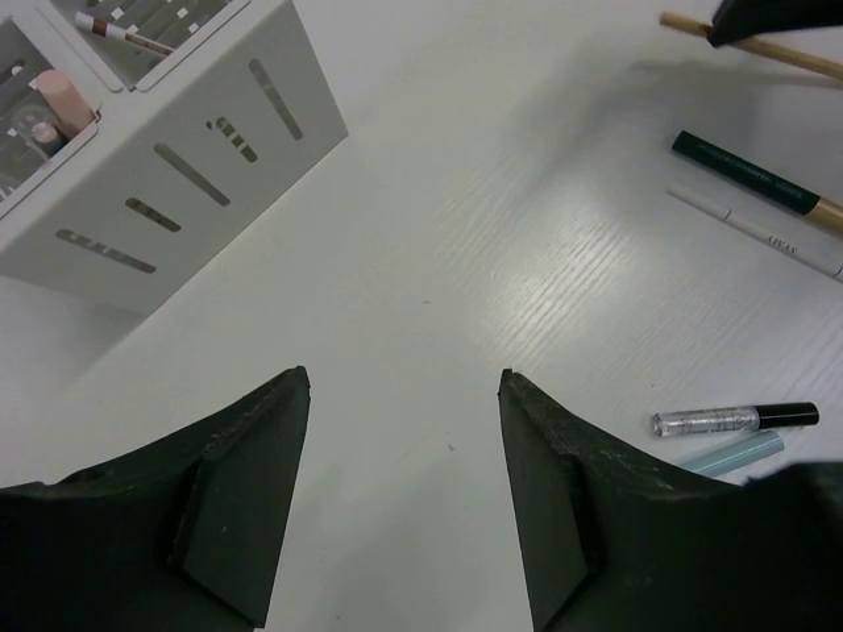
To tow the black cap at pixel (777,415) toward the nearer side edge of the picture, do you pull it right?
yes
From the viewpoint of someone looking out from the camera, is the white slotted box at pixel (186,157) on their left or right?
left
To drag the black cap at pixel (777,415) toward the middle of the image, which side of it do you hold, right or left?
left
